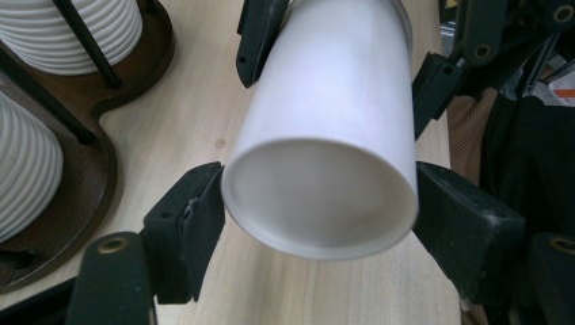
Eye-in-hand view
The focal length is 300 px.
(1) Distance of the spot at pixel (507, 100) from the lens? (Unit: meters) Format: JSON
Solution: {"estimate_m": 0.311}
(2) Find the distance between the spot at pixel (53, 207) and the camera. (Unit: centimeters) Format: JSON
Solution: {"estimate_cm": 14.3}
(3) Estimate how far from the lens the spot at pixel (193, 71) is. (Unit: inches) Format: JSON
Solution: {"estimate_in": 7.9}
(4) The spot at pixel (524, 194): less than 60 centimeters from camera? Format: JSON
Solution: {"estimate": true}
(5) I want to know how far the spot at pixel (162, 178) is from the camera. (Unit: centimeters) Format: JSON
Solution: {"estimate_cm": 16.8}
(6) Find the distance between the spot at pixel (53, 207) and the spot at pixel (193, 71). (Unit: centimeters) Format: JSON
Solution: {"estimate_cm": 11.4}
